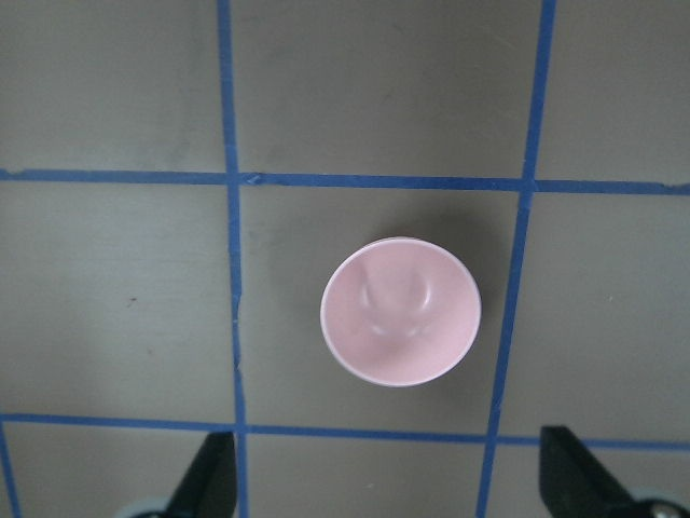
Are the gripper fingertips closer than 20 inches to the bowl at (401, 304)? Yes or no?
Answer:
yes
